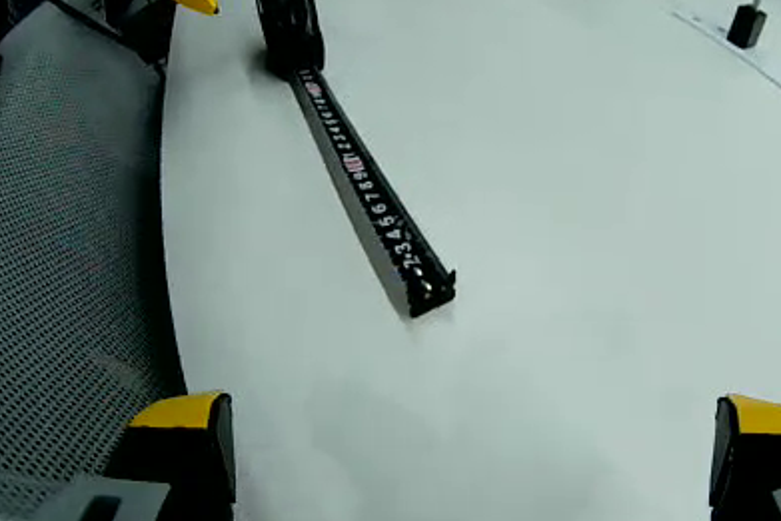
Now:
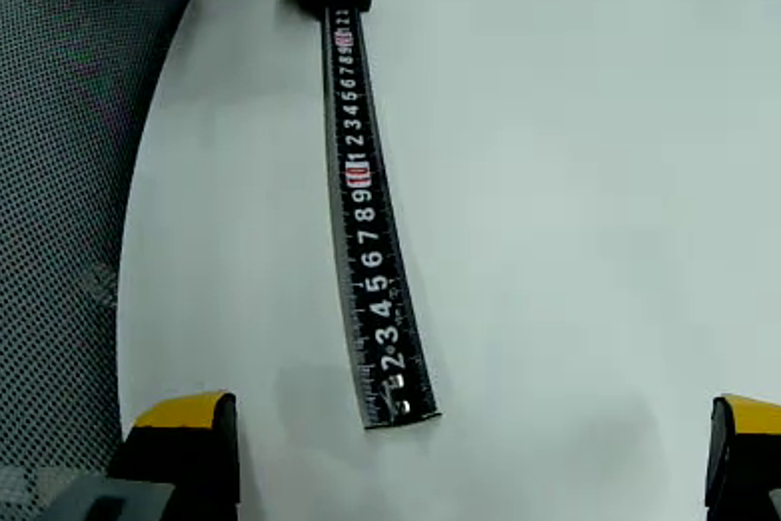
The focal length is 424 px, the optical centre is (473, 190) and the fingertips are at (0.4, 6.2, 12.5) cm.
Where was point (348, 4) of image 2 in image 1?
[307, 65]
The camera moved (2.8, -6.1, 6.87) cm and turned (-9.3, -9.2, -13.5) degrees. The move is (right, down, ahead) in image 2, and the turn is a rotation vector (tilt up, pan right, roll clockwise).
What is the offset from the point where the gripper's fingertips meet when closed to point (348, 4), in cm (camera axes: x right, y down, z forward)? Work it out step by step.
Same point in image 1: (307, 65)
Lens distortion: significant, but it mostly cancels in the depth
Without the rotation = (307, 65) rotated by (9.3, 9.2, 13.5) degrees = (414, -36)
Parallax in x = 414 - 348 = 66 px
Pixels from centre = 414 - 473 = -59 px
Depth = (focal length · move right - pixels from centre · move ahead) / parallax = (424 · 2.8 - (-59) · 6.87) / 66 = (1187.2 - (-405.33)) / 66 = 1592.53 / 66 = 24.1 cm
Right of the camera ≈ -7.9 cm
Down from the camera ≈ -11.8 cm
From the fingertips = (right, down, depth) - fingertips = (-7.9, -11.8, 24.1) - (0.4, 6.2, 12.5) = (-8.3, -18.0, 11.6) cm
Between the fingers? no
